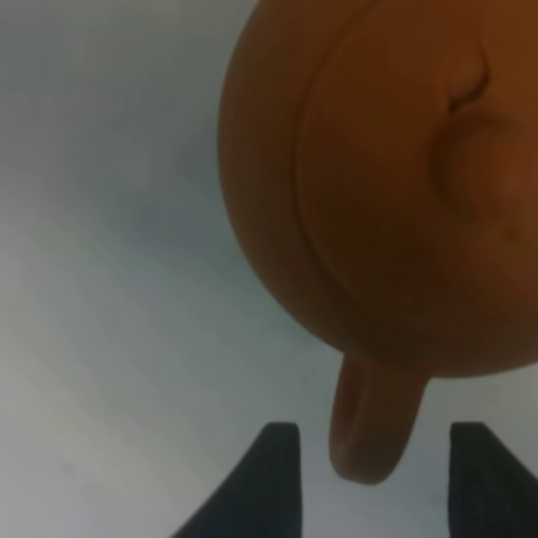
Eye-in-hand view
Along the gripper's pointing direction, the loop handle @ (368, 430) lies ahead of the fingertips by 0.6 cm.
